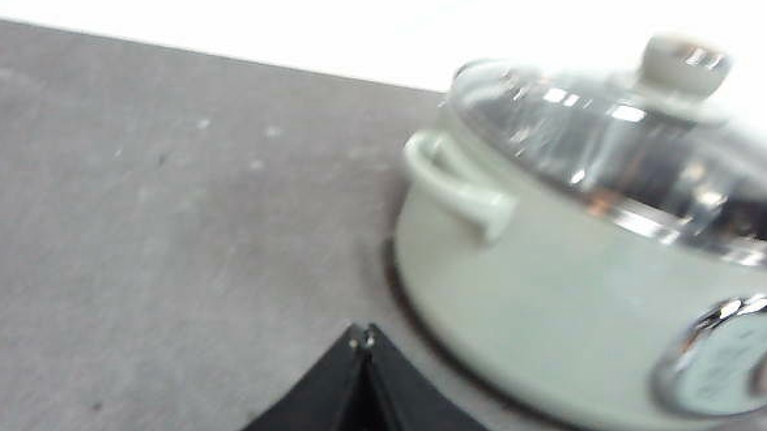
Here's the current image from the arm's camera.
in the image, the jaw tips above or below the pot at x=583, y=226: below
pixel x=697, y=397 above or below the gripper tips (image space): below
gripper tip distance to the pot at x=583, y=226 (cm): 17
